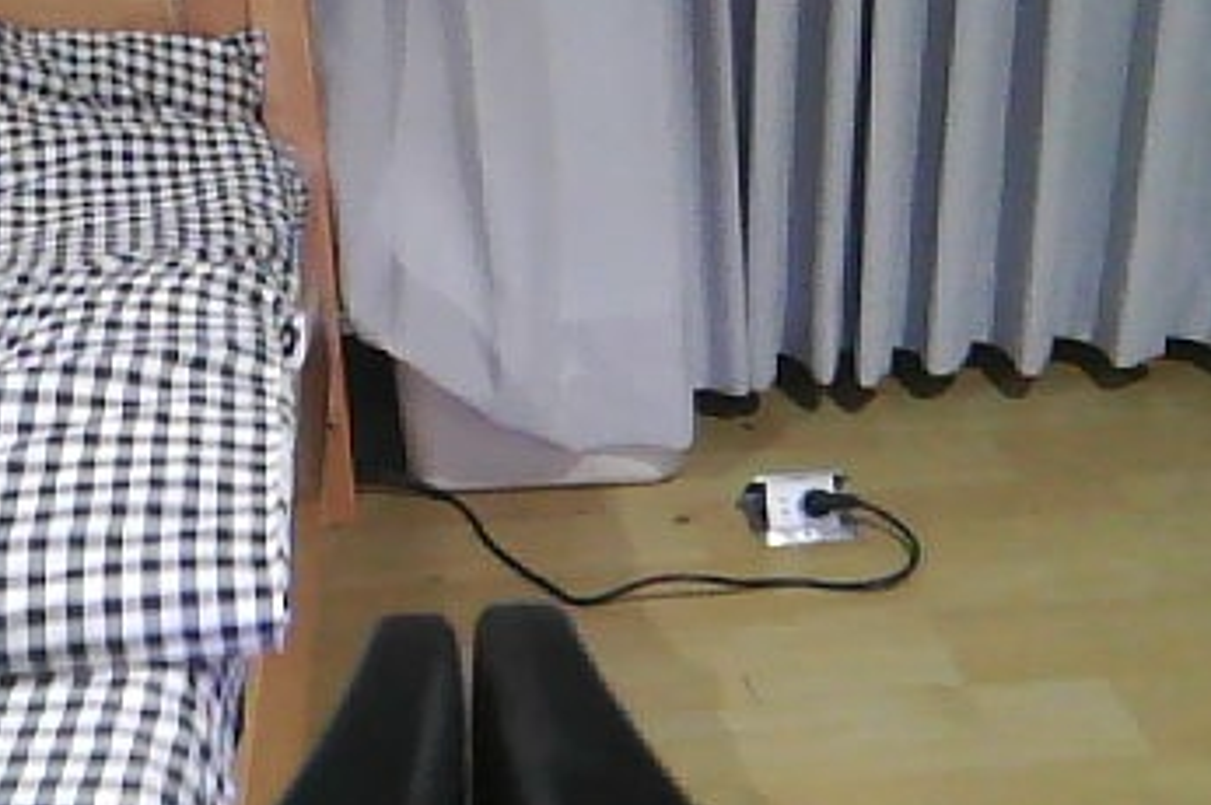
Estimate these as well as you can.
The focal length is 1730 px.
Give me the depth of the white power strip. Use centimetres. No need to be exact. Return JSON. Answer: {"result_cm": 197}
